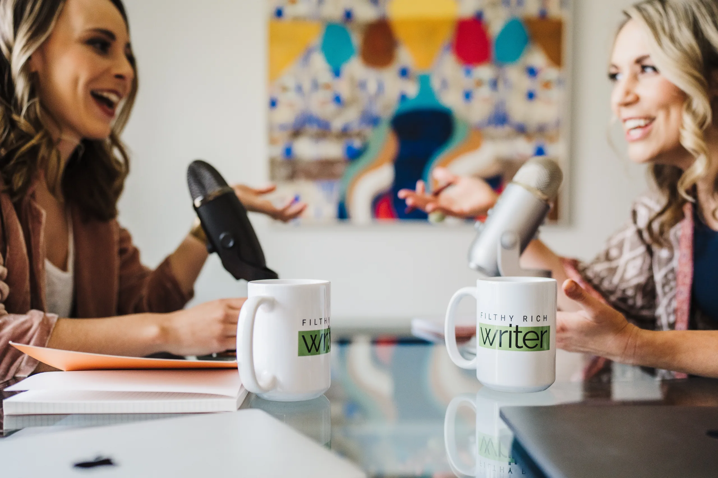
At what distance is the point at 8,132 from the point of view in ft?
3.57

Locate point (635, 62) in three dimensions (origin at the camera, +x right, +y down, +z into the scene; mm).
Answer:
(658, -420, 1387)

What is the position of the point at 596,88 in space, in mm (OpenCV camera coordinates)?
(1065, -674, 2609)

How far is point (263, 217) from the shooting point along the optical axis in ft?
8.48

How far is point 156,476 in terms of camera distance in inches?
17.0

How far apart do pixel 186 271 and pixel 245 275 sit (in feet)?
1.50

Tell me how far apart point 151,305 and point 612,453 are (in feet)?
3.70

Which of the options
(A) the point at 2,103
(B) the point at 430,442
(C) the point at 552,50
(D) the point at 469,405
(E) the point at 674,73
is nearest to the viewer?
(B) the point at 430,442

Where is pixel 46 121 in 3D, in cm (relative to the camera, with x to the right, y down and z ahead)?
(-66, -25, 124)

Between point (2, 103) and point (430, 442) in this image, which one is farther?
point (2, 103)

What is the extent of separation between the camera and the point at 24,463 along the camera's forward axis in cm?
45

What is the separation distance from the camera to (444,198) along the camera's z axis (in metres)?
1.39

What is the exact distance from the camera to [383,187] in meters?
2.58

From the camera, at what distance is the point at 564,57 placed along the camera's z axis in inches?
101

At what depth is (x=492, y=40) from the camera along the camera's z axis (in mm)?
2568

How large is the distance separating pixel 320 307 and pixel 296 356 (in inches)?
2.4

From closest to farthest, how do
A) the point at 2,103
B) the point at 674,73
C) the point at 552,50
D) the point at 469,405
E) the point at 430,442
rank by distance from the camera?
the point at 430,442 < the point at 469,405 < the point at 2,103 < the point at 674,73 < the point at 552,50

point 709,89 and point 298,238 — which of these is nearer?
point 709,89

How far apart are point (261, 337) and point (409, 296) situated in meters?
2.05

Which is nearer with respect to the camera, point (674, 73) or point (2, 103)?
point (2, 103)

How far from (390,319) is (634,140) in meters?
0.74

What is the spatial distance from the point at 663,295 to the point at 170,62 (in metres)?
2.20

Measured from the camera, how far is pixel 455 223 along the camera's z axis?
2.62 meters
